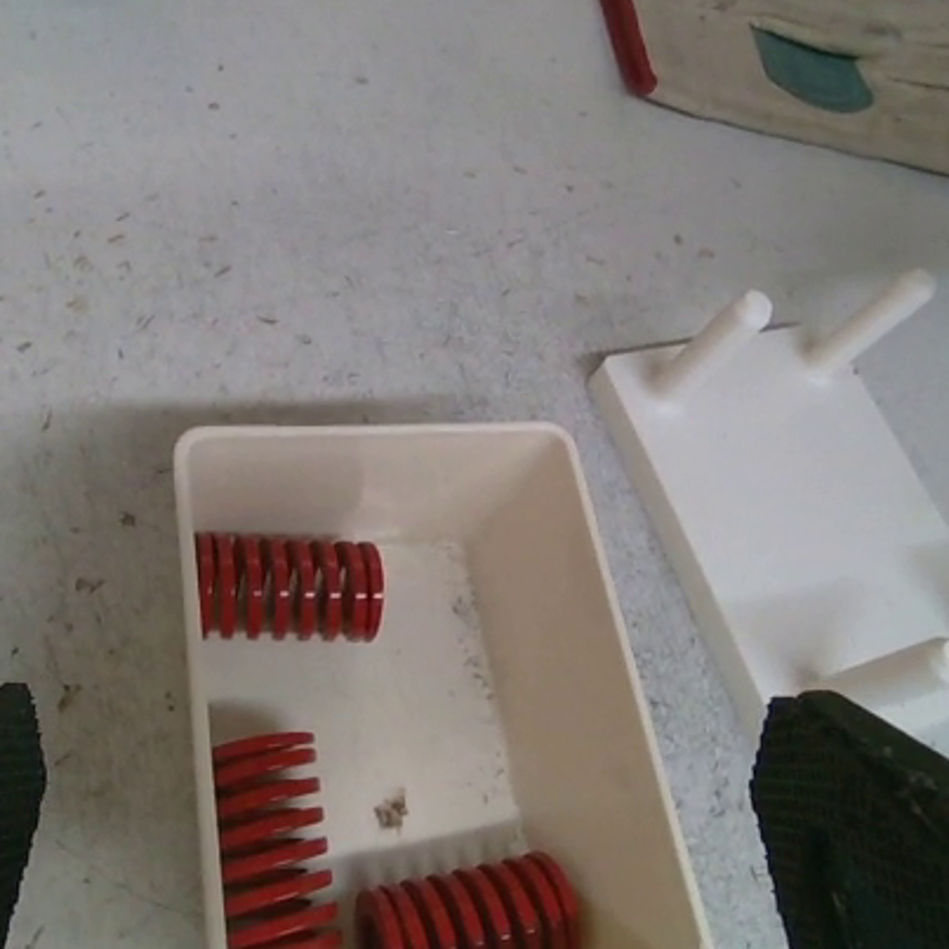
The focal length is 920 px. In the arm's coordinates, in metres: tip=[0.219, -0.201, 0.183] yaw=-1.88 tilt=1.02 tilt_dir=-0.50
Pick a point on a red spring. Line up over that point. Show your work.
Red spring: at (307, 587)
Spot straight below the gripper: (233, 878)
Error right in the image ≈ 0.013 m
Error up in the image ≈ 0.074 m
Image right, in the arm's axes = (cos(yaw), sin(yaw)) = (cos(-1.88), sin(-1.88)) = (-0.304, -0.953)
Image up, in the arm's axes = (-sin(yaw), cos(yaw)) = (0.953, -0.304)
Move = error right × image right + error up × image up = 0.013 × (-0.304, -0.953) + 0.074 × (0.953, -0.304) = (0.067, -0.035) m
Goal = tip + move = (0.219, -0.201) + (0.067, -0.035) = (0.286, -0.236) m
Length of the move = √(0.067² + (-0.035)²) = 0.076 m
Lined up before the move (within 0.02 m)? 0.076 ≥ 0.02, so no
